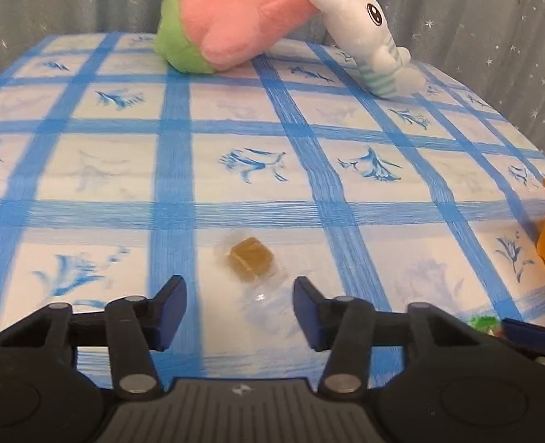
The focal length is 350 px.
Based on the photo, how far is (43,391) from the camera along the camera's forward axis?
0.050 meters

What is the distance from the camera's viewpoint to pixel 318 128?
336mm

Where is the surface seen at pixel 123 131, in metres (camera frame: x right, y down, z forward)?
(-0.128, -0.077, 0.275)

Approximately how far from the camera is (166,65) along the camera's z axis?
390mm

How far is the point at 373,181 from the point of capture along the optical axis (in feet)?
0.947

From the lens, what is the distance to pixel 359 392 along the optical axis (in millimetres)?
61

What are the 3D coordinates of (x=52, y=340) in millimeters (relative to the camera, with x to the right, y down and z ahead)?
(-52, 30, 69)

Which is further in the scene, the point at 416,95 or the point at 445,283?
the point at 416,95

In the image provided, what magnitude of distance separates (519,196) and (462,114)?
0.625 ft

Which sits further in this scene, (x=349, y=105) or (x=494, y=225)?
(x=349, y=105)

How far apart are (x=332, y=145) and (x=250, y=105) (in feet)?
0.313

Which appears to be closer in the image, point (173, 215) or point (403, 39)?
point (173, 215)

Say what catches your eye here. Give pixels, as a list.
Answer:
- clear-wrapped caramel (248,259)

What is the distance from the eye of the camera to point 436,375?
6.2cm

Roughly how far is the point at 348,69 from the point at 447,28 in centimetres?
39.5

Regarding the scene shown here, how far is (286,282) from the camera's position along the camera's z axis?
0.204 metres

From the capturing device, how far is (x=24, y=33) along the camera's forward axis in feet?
1.499

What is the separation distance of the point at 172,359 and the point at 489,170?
386mm
